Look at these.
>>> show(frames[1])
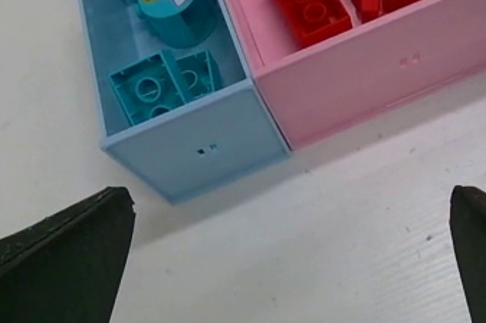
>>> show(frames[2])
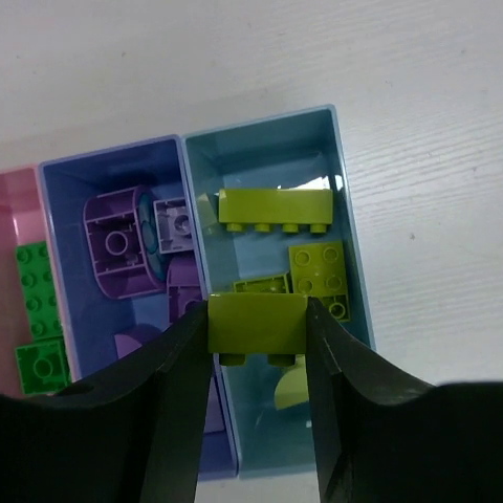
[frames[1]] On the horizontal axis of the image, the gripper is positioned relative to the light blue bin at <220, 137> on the right.
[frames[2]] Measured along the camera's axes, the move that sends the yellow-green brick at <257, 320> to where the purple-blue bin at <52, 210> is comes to 10.3 centimeters to the left, 4.3 centimeters up and 6.4 centimeters forward.
